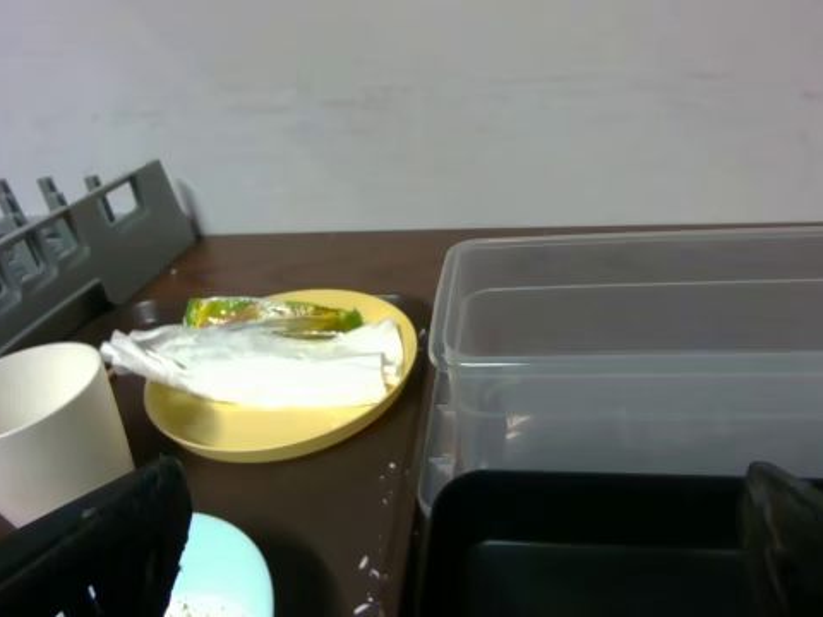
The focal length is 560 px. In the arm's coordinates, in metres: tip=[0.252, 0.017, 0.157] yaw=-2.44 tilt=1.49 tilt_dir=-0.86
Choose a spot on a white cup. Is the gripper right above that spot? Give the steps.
White cup: at (47, 419)
Going straight down, the gripper lands: below the picture
Offset right in the picture ≈ -0.195 m
Offset up in the picture ≈ 0.126 m
Picture right, in the arm's axes = (cos(yaw), sin(yaw)) = (cos(-2.44), sin(-2.44)) = (-0.764, -0.645)
Picture up, in the arm's axes = (-sin(yaw), cos(yaw)) = (0.645, -0.764)
Move = offset right · picture right + offset up · picture up = -0.195 · (-0.764, -0.645) + 0.126 · (0.645, -0.764) = (0.230, 0.030) m
Target = tip + move = (0.252, 0.017) + (0.230, 0.030) = (0.482, 0.047) m
Length of the move = √(0.230² + 0.030²) = 0.232 m
Lined up (within 0.02 m)? 0.232 ≥ 0.02, so no
